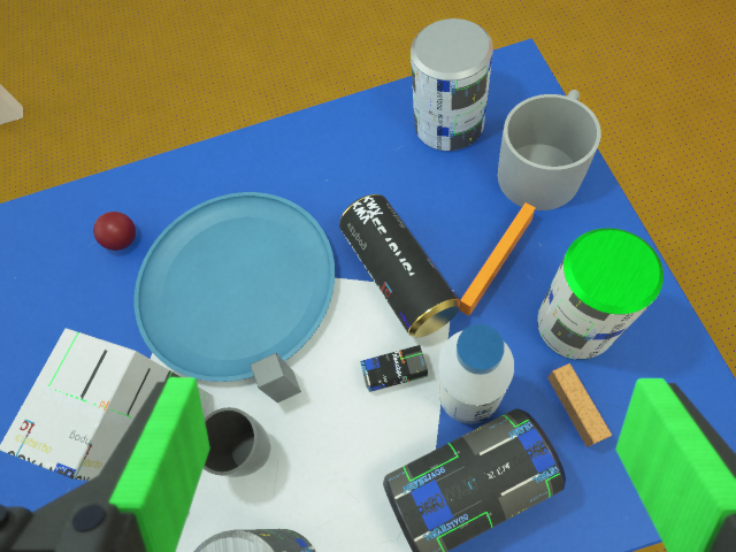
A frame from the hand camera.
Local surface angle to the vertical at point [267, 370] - 90°
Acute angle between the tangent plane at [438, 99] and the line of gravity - 0°
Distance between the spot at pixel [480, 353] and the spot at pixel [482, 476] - 0.099 metres
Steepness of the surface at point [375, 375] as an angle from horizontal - 1°
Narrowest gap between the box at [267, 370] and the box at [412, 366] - 0.059 metres
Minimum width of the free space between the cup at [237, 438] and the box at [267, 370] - 0.021 metres
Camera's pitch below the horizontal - 65°
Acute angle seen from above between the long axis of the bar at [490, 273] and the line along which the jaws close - 55°
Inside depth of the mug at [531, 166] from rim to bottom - 0.068 metres
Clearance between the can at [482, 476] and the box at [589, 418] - 0.038 metres
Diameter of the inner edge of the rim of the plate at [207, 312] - 0.189 metres
